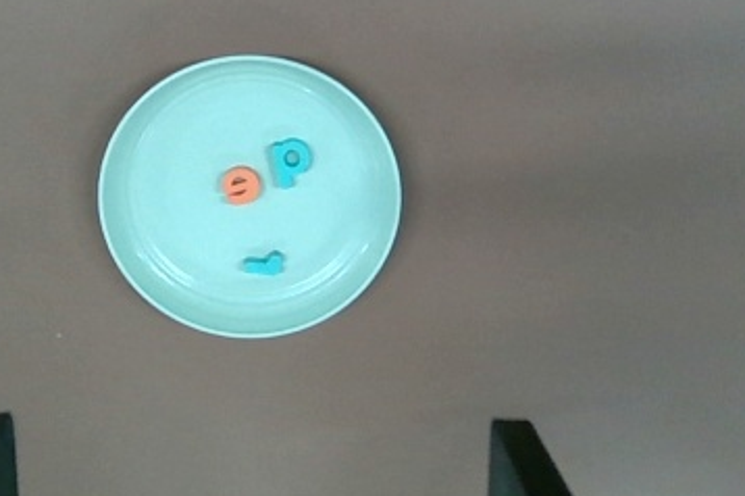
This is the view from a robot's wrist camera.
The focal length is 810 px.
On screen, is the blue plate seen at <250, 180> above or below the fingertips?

In the picture, the blue plate seen at <250, 180> is above the fingertips.

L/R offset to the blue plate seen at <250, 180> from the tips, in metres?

For the blue plate seen at <250, 180>: 0.028 metres to the left.

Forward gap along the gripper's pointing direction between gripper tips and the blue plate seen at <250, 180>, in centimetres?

Roughly 38.3 centimetres ahead of the tips.

